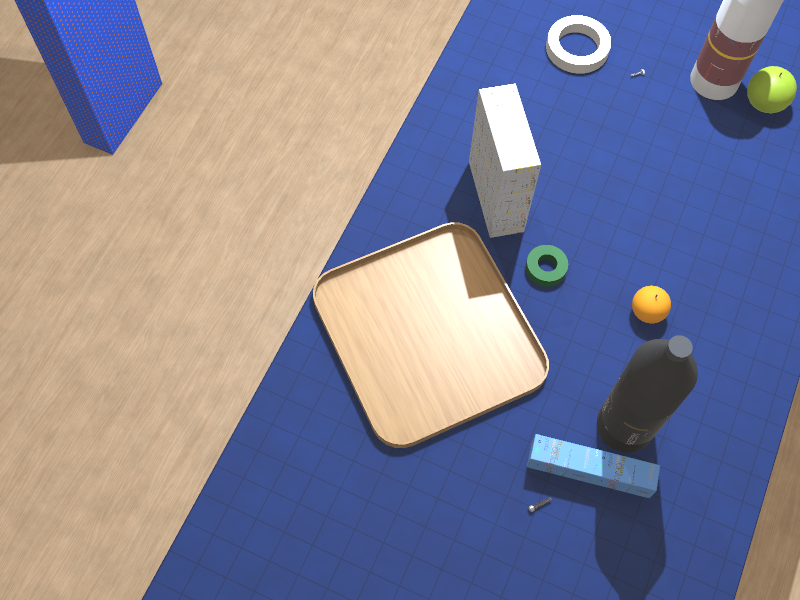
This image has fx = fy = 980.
How far from the bottle seen at <647, 393> is the tray seen at <429, 334>, in m? Answer: 0.40
Please determine whether the tray seen at <429, 334> is closer to the camera than the spot at pixel <644, 365>. Reply YES or NO. Answer: NO
Say the depth of the spot at pixel <45, 443>. Measure in m. Answer: 2.24
Looking at this photo, is the spot at pixel <466, 158> farther from the camera than the bottle seen at <647, 393>? Reply YES or NO. Answer: YES
Measure the spot at pixel <644, 365> to the spot at pixel <45, 443>, straight line. Measure in m. Answer: 1.51
